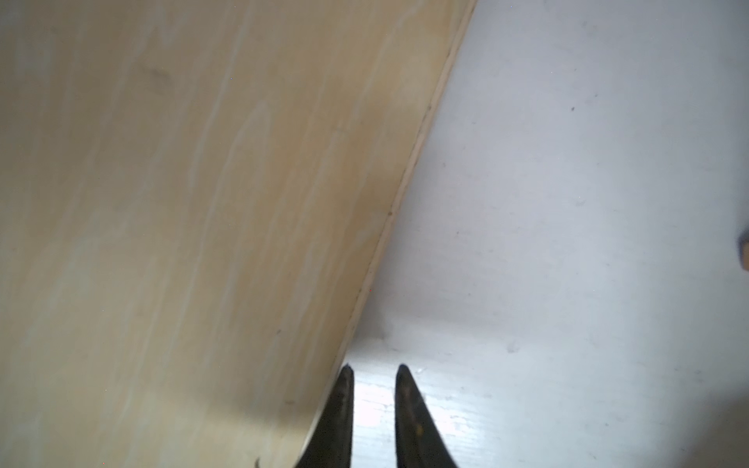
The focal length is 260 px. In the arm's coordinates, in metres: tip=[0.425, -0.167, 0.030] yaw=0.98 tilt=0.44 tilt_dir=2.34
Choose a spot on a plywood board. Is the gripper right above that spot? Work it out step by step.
Plywood board: at (212, 133)
Going straight down, the gripper lands at: (369, 355)
Offset right in the picture ≈ -0.055 m
Offset up in the picture ≈ 0.081 m
Picture right, in the arm's axes = (cos(yaw), sin(yaw)) = (cos(0.98), sin(0.98)) = (0.557, 0.830)
Picture up, in the arm's axes = (-sin(yaw), cos(yaw)) = (-0.830, 0.557)
Move = offset right × picture right + offset up × picture up = -0.055 × (0.557, 0.830) + 0.081 × (-0.830, 0.557) = (-0.098, -0.001) m
Goal = tip + move = (0.425, -0.167) + (-0.098, -0.001) = (0.327, -0.168) m
Length of the move = √((-0.098)² + (-0.001)²) = 0.098 m
Lined up (within 0.02 m)? 0.098 ≥ 0.02, so no
